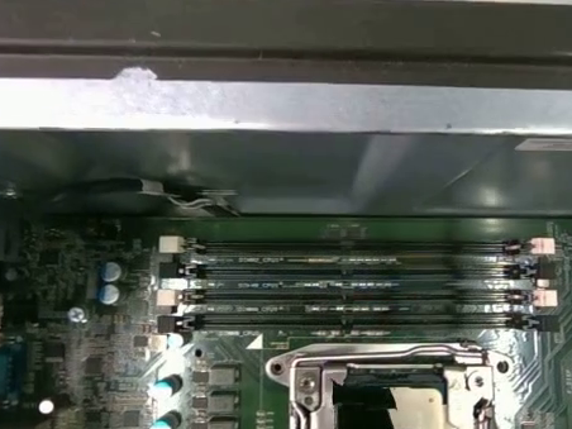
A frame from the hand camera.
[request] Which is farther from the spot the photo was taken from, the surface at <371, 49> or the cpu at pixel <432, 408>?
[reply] cpu at pixel <432, 408>
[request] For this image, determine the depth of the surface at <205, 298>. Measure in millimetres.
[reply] 212
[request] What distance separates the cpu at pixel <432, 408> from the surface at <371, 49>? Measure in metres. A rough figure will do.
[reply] 0.17
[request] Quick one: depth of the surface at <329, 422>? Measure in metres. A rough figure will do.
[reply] 0.20
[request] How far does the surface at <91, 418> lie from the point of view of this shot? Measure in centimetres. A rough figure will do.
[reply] 21
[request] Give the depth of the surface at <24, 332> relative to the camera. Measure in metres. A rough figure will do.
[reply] 0.22
